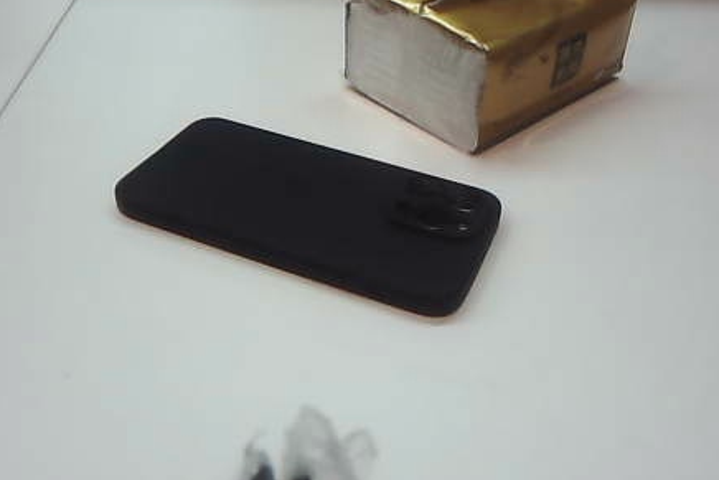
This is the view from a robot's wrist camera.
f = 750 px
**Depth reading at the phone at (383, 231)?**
31.2cm

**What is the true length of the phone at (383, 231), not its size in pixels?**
16.1cm

